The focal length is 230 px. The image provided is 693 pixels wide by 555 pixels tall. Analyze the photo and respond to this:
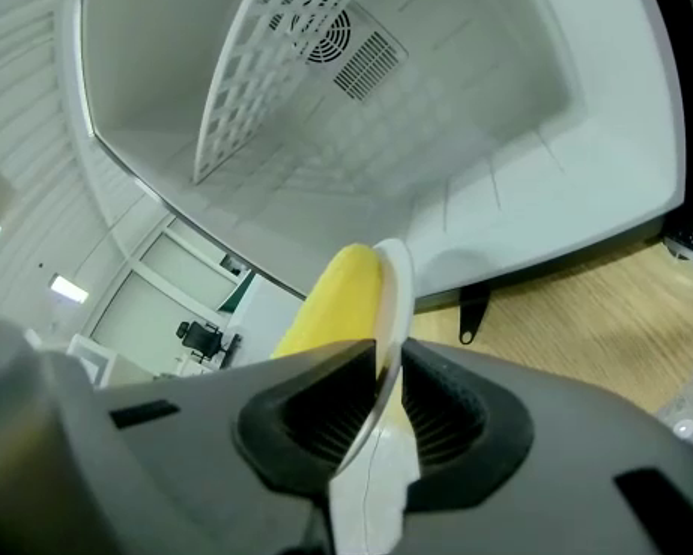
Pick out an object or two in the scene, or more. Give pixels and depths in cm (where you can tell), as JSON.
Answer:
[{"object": "corn", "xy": [334, 298], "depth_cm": 14.9}, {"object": "plate", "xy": [391, 304]}]

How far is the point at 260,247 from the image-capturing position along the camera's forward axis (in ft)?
0.960

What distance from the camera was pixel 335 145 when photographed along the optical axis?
331 mm

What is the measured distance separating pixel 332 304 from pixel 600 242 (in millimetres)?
186

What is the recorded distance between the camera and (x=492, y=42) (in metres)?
0.131

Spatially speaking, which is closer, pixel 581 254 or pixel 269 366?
pixel 269 366

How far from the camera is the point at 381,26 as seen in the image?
16.4cm

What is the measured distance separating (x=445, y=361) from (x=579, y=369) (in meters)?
0.129

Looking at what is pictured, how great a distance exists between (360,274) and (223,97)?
19.2 cm

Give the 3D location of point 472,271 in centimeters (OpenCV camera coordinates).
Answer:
(10.5, -0.2, 17.2)

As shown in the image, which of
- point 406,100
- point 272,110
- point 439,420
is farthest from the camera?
point 272,110

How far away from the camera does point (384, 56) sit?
194mm

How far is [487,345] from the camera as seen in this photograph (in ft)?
0.602

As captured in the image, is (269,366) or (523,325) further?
(523,325)

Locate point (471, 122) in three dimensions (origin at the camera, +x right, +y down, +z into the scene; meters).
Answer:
(0.157, -0.200, 0.221)

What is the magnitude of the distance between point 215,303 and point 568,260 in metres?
5.262

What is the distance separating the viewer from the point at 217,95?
14.4 centimetres

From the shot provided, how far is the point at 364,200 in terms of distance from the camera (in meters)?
0.405
